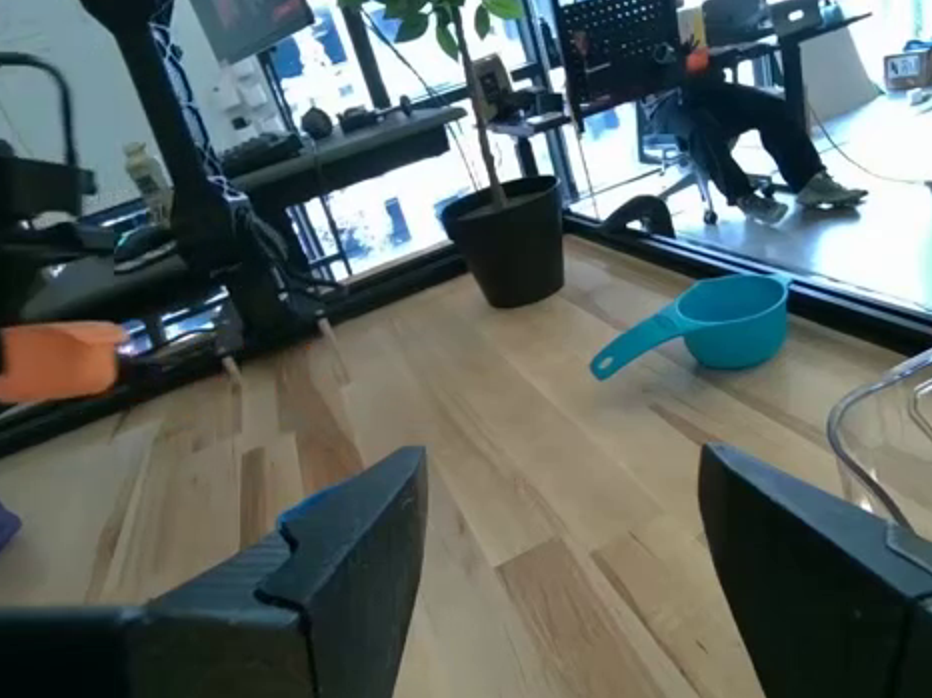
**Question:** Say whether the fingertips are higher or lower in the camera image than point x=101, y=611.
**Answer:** higher

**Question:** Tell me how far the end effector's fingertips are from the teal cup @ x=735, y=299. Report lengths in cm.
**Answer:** approximately 37.2 cm

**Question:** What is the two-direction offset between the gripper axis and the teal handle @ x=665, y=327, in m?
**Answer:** 0.089 m right; 0.071 m down

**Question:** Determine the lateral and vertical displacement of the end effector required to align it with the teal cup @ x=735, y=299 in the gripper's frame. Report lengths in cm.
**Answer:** 14.4 cm right; 6.1 cm down

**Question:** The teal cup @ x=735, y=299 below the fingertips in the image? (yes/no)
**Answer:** no

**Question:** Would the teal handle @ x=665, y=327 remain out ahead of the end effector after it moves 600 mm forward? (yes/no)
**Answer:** no

